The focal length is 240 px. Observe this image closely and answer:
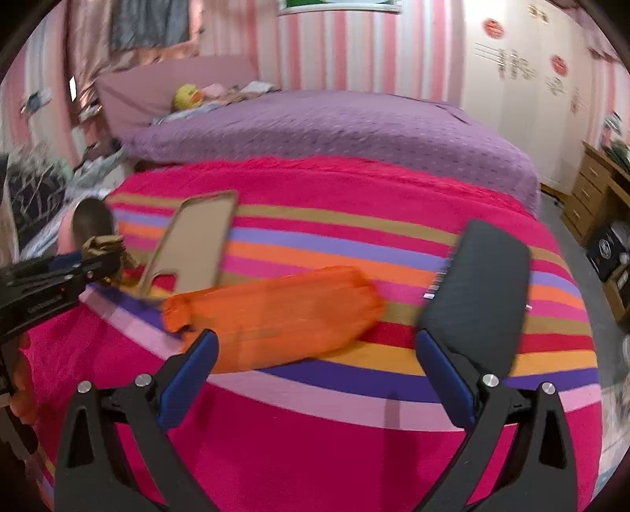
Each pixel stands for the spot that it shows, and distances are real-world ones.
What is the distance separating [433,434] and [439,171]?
0.814 m

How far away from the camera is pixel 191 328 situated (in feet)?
0.475

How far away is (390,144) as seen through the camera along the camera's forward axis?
71.5cm

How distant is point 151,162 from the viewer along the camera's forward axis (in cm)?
103.4

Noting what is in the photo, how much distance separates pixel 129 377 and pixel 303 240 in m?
0.181

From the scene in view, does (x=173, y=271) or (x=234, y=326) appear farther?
(x=173, y=271)

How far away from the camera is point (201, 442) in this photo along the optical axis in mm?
95

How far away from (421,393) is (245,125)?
3.285ft

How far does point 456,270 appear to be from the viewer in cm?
16.0

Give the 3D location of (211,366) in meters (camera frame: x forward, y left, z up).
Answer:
(0.097, 0.048, -0.049)

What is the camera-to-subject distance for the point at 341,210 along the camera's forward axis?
0.760 feet

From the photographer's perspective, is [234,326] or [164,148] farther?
[164,148]

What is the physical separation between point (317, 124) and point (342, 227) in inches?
28.05

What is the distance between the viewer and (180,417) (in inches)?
2.45

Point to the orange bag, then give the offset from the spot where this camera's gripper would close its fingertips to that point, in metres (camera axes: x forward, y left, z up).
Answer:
(276, 315), offset (0.026, 0.027, -0.001)

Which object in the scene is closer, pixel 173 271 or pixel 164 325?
pixel 164 325

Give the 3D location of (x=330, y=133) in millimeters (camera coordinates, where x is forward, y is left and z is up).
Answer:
(751, -51, 428)

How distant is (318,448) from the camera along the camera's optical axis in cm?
9.7
